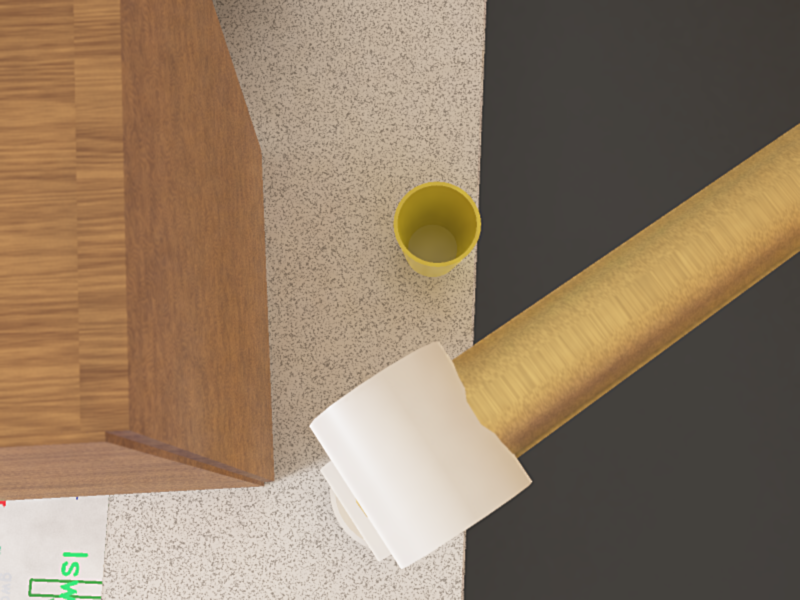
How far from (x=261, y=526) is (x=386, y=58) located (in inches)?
16.22

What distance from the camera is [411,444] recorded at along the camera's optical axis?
1.934 feet

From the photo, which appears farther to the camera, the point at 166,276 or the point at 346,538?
the point at 346,538

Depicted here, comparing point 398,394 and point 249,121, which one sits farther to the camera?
point 249,121

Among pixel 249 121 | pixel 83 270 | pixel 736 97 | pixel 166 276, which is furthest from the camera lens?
pixel 736 97

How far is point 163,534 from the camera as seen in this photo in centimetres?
107.5

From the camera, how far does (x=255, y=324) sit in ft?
3.220

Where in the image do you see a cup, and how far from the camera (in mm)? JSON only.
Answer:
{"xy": [436, 227], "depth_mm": 1115}

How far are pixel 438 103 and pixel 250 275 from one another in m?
0.272

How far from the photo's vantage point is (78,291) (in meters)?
0.470

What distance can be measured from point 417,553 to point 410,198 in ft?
1.566

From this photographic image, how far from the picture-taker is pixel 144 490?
3.324 feet

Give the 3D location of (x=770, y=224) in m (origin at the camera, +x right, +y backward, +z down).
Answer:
(0.190, -0.679, -0.039)

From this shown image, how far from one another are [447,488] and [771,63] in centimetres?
143.3

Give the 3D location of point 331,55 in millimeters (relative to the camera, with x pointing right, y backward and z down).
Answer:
(-59, -1143, -212)

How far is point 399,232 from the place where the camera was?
103.3 centimetres

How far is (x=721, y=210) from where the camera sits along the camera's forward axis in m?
0.677

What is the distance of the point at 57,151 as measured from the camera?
18.84 inches
